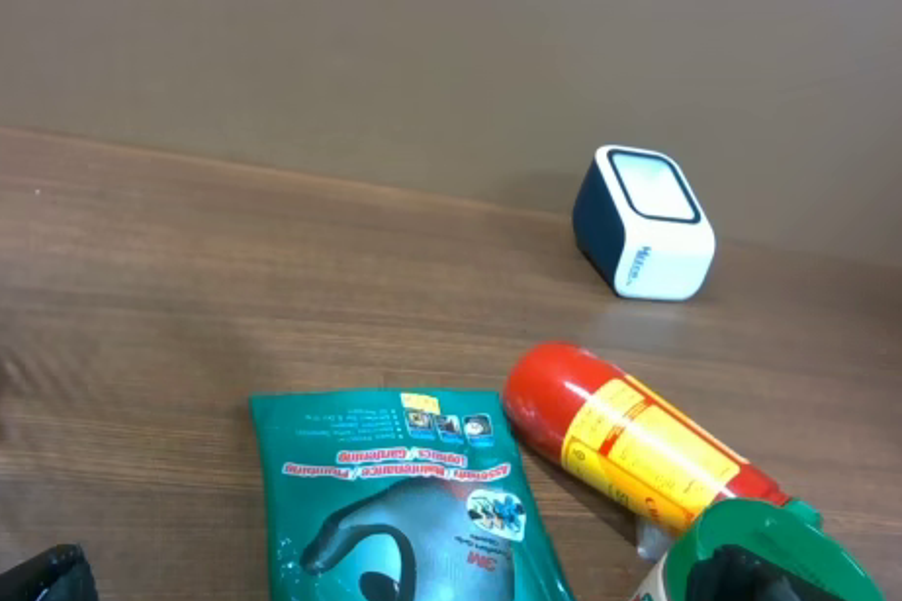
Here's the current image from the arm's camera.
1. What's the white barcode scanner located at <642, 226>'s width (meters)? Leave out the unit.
0.119
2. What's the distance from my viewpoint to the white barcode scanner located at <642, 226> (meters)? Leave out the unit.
0.506
